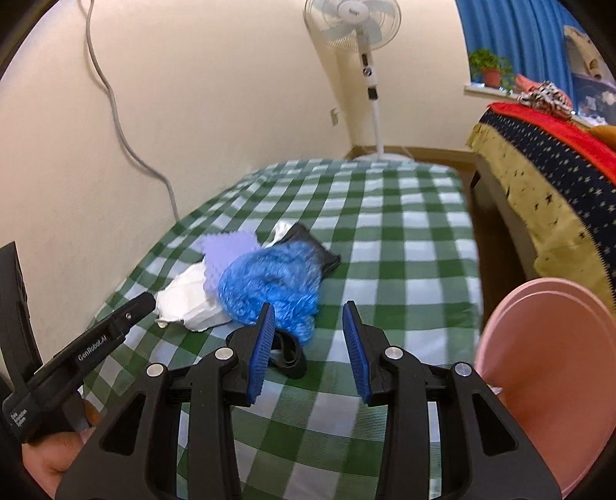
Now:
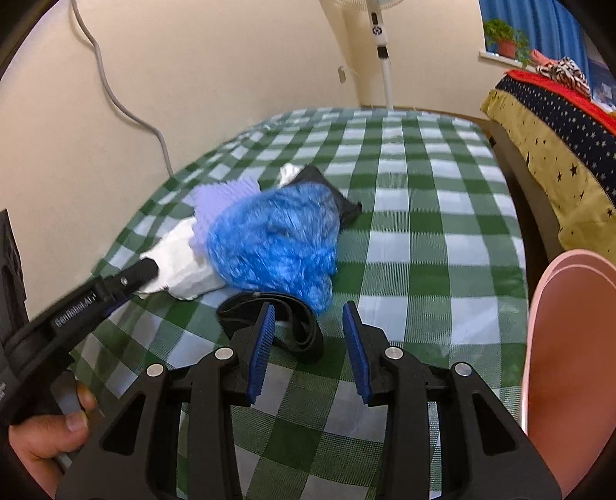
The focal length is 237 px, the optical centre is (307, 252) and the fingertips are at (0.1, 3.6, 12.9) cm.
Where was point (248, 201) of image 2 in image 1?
[249, 256]
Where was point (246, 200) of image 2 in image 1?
[248, 255]
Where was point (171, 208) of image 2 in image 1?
[180, 252]
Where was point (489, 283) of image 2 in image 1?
[441, 318]
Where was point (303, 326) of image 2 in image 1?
[291, 352]
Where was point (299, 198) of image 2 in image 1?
[289, 254]
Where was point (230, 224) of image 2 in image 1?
[236, 275]
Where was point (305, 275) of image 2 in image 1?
[293, 315]
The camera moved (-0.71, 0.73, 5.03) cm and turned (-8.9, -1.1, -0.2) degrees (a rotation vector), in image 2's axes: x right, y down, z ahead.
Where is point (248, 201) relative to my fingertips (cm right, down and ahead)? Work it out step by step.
Match in image 1: (249, 256)
Lens distortion: too large to triangulate
Estimated depth: about 16.8 cm
Right of the camera: about -4.4 cm
Down from the camera: about -3.8 cm
From the fingertips = (right, down, depth) - fingertips = (-4.4, -3.8, 16.8) - (0.1, 3.6, 12.9) = (-4.5, -7.4, 3.9) cm
Would closing now pinch that exact spot? no
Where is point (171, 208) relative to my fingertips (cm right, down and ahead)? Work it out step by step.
Match in image 1: (180, 252)
Lens distortion: too large to triangulate
Estimated depth: about 27.2 cm
Right of the camera: about -17.9 cm
Down from the camera: about -5.8 cm
From the fingertips = (right, down, depth) - fingertips = (-17.9, -5.8, 27.2) - (0.1, 3.6, 12.9) = (-18.0, -9.4, 14.3) cm
Would closing now pinch that exact spot? no
